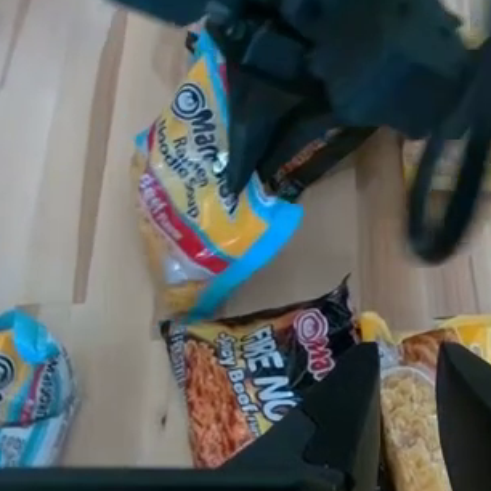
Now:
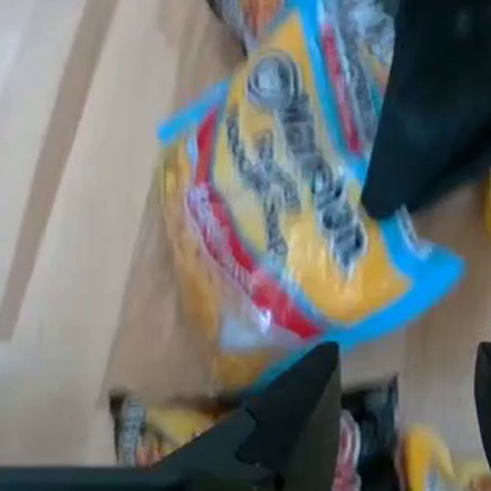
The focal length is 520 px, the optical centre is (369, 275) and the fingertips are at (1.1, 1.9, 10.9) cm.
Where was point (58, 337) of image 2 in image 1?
[117, 296]
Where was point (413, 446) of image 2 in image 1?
[363, 325]
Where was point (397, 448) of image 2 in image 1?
[353, 327]
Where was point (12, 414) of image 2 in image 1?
[94, 350]
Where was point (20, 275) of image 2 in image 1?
[84, 256]
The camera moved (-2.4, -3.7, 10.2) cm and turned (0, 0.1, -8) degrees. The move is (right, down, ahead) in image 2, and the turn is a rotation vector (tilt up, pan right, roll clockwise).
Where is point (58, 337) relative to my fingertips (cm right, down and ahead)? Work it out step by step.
In image 1: (117, 296)
Lens distortion: small
Without the rotation = (117, 296) rotated by (0, -0.1, 8) degrees = (115, 261)
Parallax in y = 261 - 337 = -76 px
Pixels from centre = 261 - 275 = -14 px
Depth = (focal length · move down - pixels from centre · move ahead) / parallax = (520 · (-3.7) - (-14) · 10.2) / (-76) = (-1924 - (-142.8)) / (-76) = -1781.2 / (-76) = 23.4 cm
Right of the camera ≈ -14.2 cm
Down from the camera ≈ 2.8 cm
Offset = (right, down, depth) - fingertips = (-14.2, 2.8, 23.4) - (1.1, 1.9, 10.9) = (-15.3, 0.9, 12.5) cm
Is that point where the fingertips would close? no
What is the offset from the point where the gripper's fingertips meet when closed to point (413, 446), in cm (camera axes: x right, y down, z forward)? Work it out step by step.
In image 1: (363, 325)
Lens distortion: small
Without the rotation = (363, 325) rotated by (0, -0.1, 8) degrees = (355, 324)
Parallax in y = 324 - 446 = -122 px
Pixels from centre = 324 - 275 = 49 px
Depth = (focal length · move down - pixels from centre · move ahead) / parallax = (520 · (-3.7) - 49 · 10.2) / (-122) = (-1924 - 499.8) / (-122) = -2423.8 / (-122) = 19.9 cm
Right of the camera = (x - centre x) · depth / focal length = (413 - 369) · 19.9 / 520 = 1.7 cm
Down from the camera = (y - centre y) · depth / focal length = (446 - 275) · 19.9 / 520 = 6.5 cm
Offset = (right, down, depth) - fingertips = (1.7, 6.5, 19.9) - (1.1, 1.9, 10.9) = (0.6, 4.6, 9.0) cm
Is that point where the fingertips would close? no
